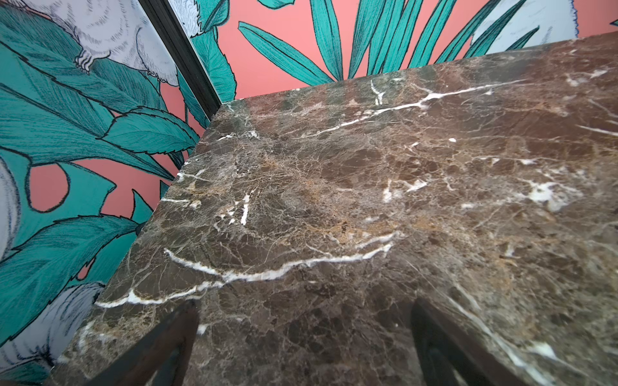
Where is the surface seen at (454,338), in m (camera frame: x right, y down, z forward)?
(0.049, 0.046, 0.070)

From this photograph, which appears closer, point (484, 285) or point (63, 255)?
point (484, 285)

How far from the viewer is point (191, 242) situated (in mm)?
229

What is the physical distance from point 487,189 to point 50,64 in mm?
454

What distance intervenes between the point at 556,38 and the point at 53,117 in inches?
26.38

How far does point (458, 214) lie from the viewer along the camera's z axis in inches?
7.10

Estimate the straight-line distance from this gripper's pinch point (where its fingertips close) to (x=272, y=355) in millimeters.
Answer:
83

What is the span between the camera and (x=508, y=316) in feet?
0.437

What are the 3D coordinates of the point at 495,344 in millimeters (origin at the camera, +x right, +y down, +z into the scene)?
(113, 87, 127)

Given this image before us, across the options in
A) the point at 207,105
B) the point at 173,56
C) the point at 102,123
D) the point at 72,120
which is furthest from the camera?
the point at 207,105

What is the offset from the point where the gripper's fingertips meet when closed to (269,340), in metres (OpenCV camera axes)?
(-0.023, 0.053, 0.062)

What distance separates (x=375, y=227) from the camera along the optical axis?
19.1cm

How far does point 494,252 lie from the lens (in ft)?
0.514

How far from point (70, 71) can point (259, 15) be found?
26.2 centimetres

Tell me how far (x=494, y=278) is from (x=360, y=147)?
162 mm

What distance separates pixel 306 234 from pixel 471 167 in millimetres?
167

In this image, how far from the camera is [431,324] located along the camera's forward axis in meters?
0.080

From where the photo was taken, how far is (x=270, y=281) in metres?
0.183

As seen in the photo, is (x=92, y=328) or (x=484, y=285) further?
(x=92, y=328)

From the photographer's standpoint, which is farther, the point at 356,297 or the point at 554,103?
the point at 554,103

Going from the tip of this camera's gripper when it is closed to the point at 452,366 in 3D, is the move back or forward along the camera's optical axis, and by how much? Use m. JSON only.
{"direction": "back", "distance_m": 0.023}

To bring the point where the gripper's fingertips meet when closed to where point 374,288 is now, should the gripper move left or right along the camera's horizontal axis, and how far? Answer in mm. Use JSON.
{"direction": "right", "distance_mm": 54}

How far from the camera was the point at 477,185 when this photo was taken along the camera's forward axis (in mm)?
192

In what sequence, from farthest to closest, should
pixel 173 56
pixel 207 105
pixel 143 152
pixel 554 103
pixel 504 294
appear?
pixel 207 105 → pixel 173 56 → pixel 143 152 → pixel 554 103 → pixel 504 294

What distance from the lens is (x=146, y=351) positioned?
6.7cm

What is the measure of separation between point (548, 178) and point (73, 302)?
48.3 cm

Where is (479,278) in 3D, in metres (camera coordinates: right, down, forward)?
(0.122, 0.059, 0.149)
